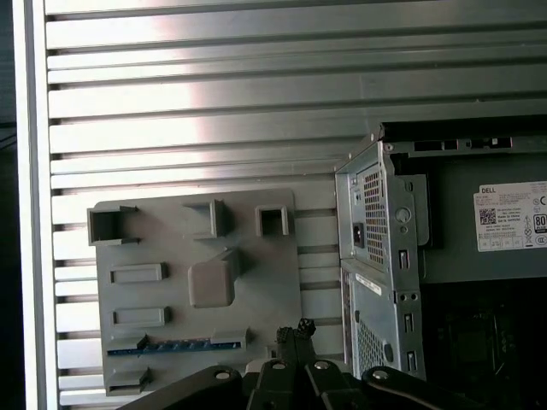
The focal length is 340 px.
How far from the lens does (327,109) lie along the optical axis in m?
0.376

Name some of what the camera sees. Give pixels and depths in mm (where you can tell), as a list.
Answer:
- computer case [385, 257]
- holder plate [273, 282]: 365 mm
- table [213, 103]: 377 mm

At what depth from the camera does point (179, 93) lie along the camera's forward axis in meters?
0.378

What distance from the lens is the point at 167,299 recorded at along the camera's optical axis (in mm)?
364

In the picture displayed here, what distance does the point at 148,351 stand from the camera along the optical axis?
348 mm

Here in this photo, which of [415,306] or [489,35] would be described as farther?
[489,35]

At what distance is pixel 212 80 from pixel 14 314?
47.60 inches

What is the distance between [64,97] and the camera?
380 millimetres

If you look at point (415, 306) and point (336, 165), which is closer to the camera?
point (415, 306)

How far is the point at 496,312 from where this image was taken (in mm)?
351

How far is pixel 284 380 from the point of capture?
98 mm

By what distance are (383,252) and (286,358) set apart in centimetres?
11.1

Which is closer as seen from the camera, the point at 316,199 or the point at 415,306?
the point at 415,306

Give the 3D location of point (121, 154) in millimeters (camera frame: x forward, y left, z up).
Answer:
(377, 168, 62)

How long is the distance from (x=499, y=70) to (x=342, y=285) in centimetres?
29.9

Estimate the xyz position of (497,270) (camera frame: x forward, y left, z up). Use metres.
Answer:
(0.214, -0.144, -0.039)

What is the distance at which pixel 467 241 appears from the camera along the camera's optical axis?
21.5 centimetres

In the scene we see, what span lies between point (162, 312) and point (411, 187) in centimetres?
27.6
